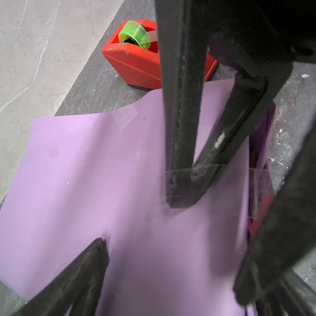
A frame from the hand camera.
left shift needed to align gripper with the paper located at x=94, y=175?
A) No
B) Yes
B
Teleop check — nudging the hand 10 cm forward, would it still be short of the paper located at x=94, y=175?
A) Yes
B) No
B
